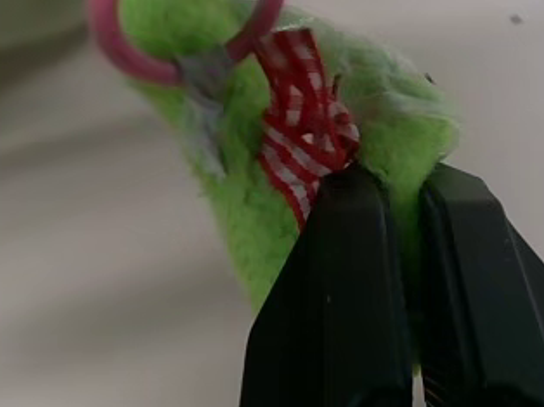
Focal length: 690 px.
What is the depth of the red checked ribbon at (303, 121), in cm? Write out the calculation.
True size ≈ 1.2 cm
Edges: (263, 140), (342, 104)
Size in the image = √((342 - 263)² + (140 - 104)²) = 87 px
Depth = focal length · true size / size in the image = 690 · 1.2 / 87 = 9.5 cm
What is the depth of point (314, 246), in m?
0.072
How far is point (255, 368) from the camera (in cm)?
6.4
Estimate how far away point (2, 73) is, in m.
0.147
